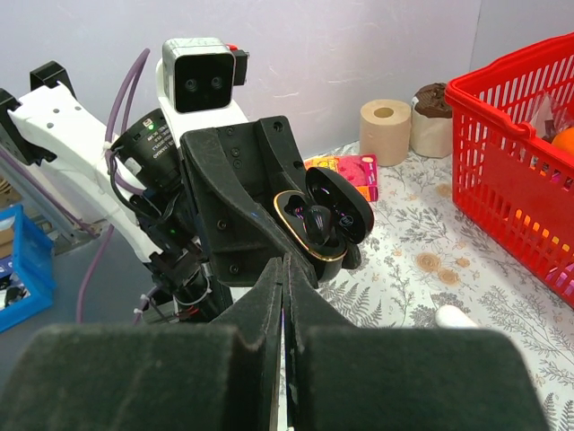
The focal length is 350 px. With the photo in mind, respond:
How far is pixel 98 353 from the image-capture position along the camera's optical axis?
0.033m

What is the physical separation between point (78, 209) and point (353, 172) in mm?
617

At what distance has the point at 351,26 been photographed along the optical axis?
72.6 cm

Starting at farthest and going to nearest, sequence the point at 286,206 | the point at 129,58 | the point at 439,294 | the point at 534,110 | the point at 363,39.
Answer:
1. the point at 363,39
2. the point at 129,58
3. the point at 534,110
4. the point at 439,294
5. the point at 286,206

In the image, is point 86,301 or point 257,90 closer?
point 86,301

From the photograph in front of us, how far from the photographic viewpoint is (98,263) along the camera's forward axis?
0.746 metres

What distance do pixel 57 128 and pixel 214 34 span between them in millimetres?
396

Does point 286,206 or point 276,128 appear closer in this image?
point 286,206

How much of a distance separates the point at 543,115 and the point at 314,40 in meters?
0.449

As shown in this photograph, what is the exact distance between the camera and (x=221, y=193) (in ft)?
0.669

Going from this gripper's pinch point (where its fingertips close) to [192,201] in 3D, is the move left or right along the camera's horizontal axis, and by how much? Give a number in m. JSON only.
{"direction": "left", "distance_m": 0.062}

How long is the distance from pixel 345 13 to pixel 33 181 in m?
0.710

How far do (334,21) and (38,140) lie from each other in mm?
582

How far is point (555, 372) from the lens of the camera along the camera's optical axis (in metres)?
0.451

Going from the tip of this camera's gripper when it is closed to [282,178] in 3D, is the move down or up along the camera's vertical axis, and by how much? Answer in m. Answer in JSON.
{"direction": "up", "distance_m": 0.046}

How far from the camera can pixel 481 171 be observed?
0.540m

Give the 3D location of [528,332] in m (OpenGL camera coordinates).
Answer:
(0.339, -0.159, -0.489)

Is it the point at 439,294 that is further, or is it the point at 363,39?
the point at 363,39

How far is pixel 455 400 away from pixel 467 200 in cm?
66.0

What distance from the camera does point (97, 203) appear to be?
474mm

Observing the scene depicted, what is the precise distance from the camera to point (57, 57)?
60.7 centimetres

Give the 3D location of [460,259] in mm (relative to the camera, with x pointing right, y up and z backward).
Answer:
(291, -66, -588)

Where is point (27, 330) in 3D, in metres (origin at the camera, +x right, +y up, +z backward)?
(-0.492, -0.210, -0.658)

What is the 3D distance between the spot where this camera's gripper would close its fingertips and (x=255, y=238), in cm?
5.7

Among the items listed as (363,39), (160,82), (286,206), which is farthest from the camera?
(363,39)

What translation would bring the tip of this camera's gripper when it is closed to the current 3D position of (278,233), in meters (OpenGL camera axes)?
(-0.003, 0.011, -0.039)

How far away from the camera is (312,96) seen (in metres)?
0.806
